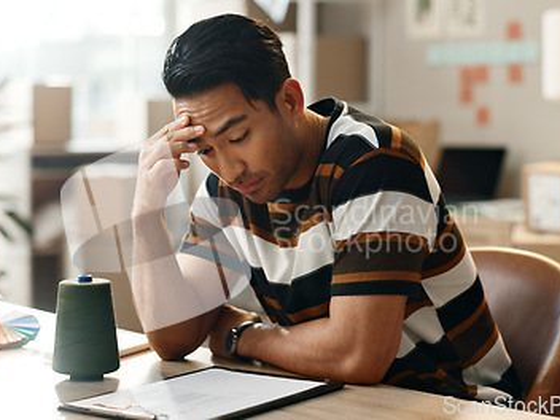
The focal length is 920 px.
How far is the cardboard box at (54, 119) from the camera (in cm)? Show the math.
Edges: (52, 86), (52, 145)
Real span: about 28.9 cm
Span in the image = 145 - 86 = 59 px
Distance from the camera = focal length * real span / span in the image = 920 * 28.9 / 59 = 450.6 cm
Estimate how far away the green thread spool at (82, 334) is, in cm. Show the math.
Edges: (86, 275), (86, 380)
Real span: about 15.4 cm
Span in the image = 380 - 275 = 105 px
Distance from the camera = focal length * real span / span in the image = 920 * 15.4 / 105 = 134.9 cm
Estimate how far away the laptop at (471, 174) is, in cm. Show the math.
Edges: (436, 174), (500, 174)
Real span: about 27.3 cm
Span in the image = 500 - 436 = 64 px
Distance from the camera = focal length * real span / span in the image = 920 * 27.3 / 64 = 392.4 cm
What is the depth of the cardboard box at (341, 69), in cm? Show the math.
Edges: (342, 35), (342, 100)
Real span: about 30.3 cm
Span in the image = 100 - 35 = 65 px
Distance from the camera = focal length * real span / span in the image = 920 * 30.3 / 65 = 428.9 cm
